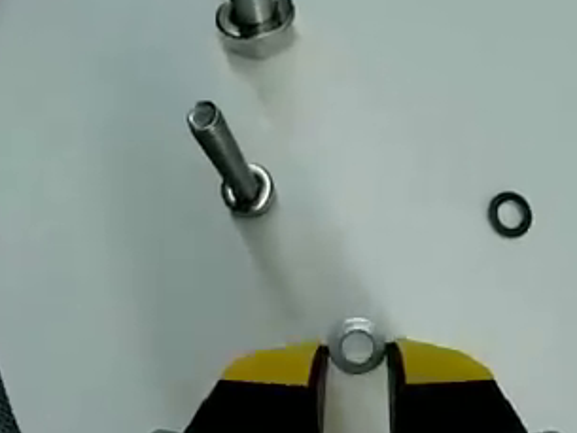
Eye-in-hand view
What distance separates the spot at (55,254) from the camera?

Around 162 millimetres.

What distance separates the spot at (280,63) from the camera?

Around 176 millimetres.

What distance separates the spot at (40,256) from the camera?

Around 163 millimetres.

